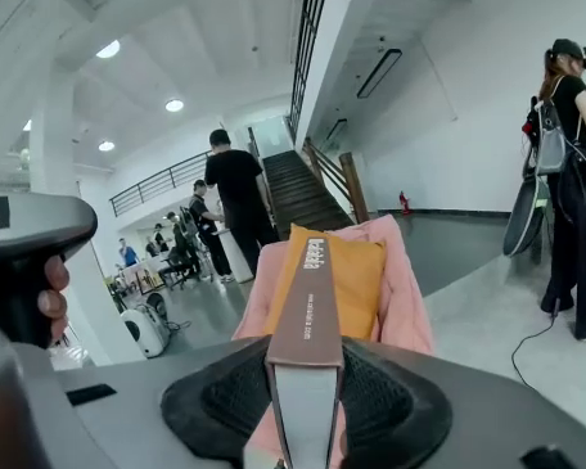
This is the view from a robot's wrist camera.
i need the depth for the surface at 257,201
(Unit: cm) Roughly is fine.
The depth is 169 cm.
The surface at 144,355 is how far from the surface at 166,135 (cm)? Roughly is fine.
Straight line: 737 cm.
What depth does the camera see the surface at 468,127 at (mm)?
Depth: 1592 mm.
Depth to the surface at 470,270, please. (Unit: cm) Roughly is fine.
That's 101 cm.
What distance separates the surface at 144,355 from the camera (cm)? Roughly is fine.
I'd estimate 110 cm.
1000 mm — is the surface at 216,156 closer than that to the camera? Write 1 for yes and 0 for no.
0
